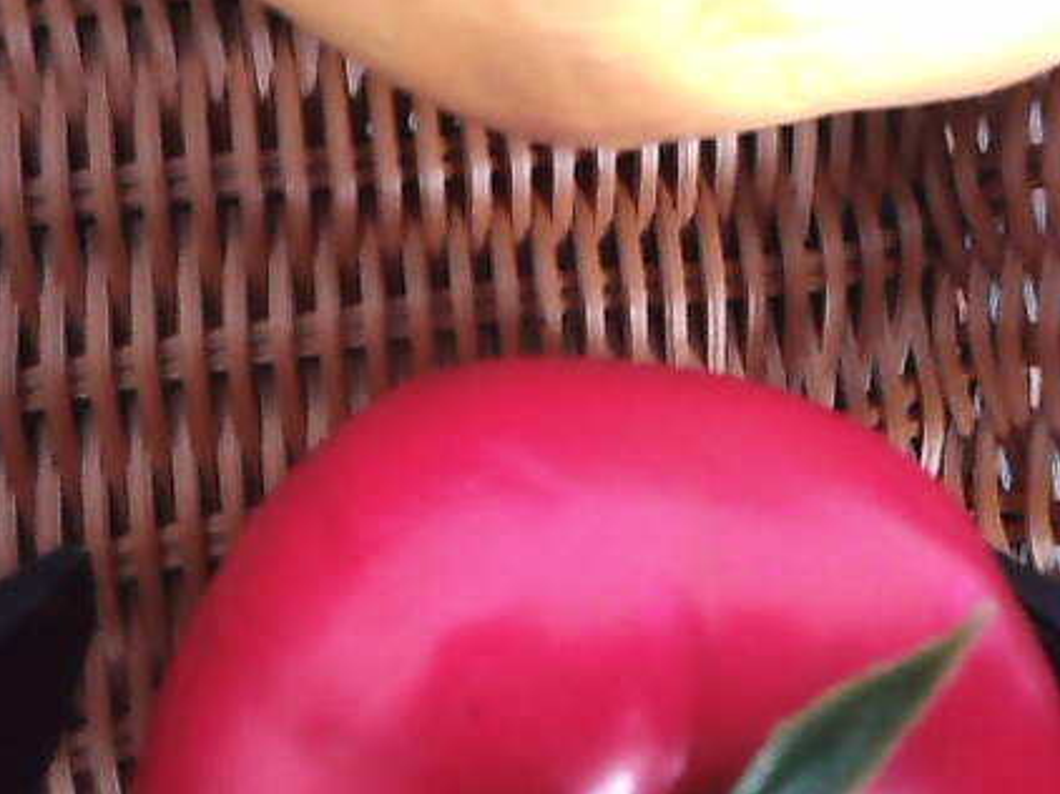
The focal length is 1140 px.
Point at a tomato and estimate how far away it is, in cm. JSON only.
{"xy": [601, 649], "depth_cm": 7.5}
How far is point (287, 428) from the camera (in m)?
0.140
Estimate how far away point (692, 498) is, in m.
0.081
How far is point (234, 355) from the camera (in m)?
0.138
